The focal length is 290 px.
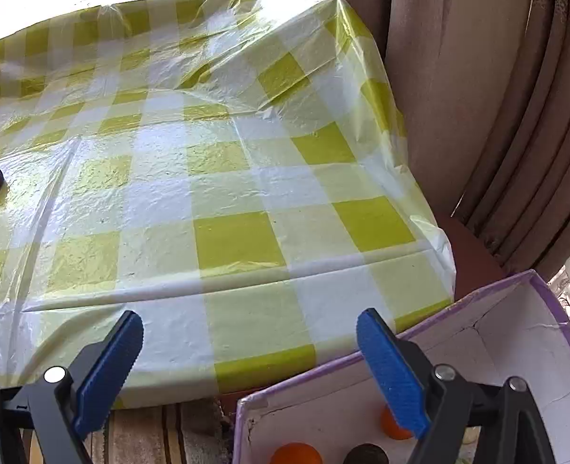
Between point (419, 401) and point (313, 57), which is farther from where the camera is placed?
point (313, 57)

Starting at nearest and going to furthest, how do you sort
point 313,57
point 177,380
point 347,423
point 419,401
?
point 419,401, point 177,380, point 347,423, point 313,57

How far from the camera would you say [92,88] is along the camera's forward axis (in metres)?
0.381

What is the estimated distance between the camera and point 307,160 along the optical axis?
0.931 feet

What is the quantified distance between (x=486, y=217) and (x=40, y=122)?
101.0 cm

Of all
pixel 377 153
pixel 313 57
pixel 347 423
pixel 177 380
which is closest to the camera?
pixel 177 380

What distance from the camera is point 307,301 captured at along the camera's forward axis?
6.96 inches

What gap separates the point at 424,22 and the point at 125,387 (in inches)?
17.13

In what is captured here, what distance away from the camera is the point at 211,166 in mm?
260

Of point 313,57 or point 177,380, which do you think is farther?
point 313,57

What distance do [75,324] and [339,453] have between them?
232 mm

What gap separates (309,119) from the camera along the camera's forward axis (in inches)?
12.54

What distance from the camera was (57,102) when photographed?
357 mm

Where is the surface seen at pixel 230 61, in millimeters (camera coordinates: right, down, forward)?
(-70, -238, 354)

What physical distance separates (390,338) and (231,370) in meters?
0.090

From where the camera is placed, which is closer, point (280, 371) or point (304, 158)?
point (280, 371)

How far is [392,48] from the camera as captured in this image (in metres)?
0.297

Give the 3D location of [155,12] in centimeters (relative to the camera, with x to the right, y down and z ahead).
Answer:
(-24.0, -44.4, 41.8)

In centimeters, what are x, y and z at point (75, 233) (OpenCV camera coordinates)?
(-16.2, 0.1, 18.5)

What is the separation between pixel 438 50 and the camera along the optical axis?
0.970 ft

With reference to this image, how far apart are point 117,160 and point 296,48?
0.808 feet

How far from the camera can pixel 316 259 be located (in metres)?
0.200

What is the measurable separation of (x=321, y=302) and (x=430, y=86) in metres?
0.343
